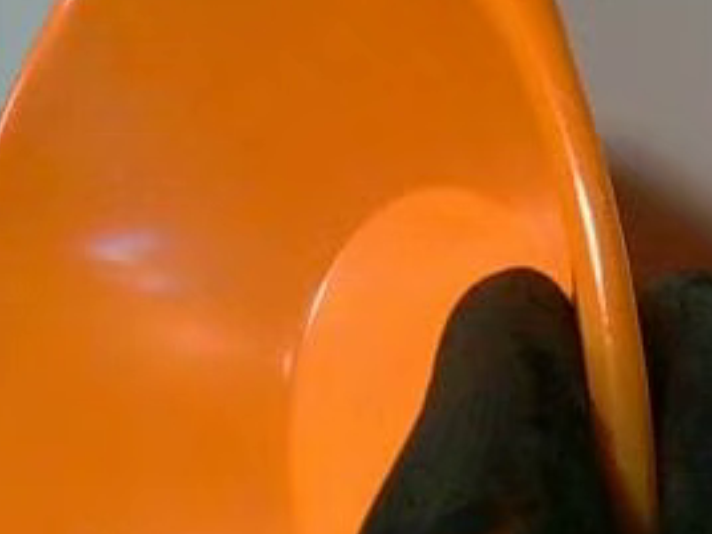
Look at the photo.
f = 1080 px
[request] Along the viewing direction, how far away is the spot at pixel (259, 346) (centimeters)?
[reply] Close to 21.1 cm.
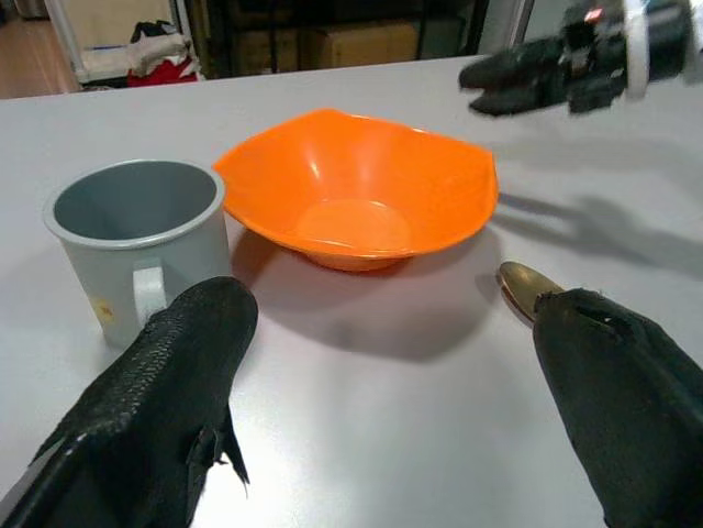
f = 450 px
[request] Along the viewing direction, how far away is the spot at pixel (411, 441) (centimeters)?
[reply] Close to 22.4 cm.
